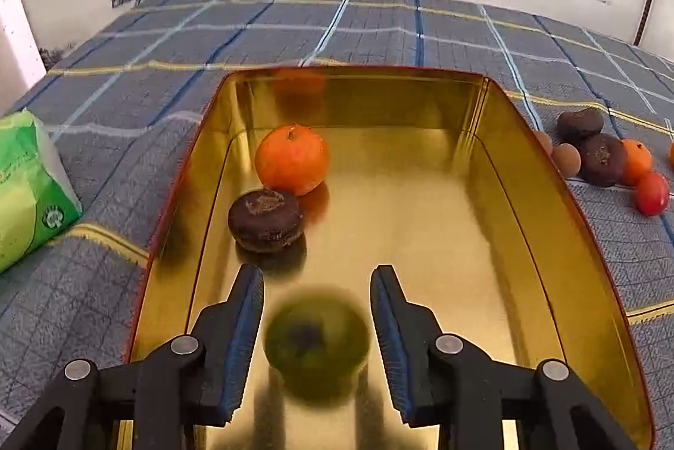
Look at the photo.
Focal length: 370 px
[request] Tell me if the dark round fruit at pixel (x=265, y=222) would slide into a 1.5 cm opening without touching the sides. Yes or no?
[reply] no
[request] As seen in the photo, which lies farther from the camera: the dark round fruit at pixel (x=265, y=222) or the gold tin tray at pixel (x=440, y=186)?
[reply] the gold tin tray
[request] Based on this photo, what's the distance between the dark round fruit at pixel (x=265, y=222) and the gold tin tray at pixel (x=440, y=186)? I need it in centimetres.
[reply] 11.1 cm
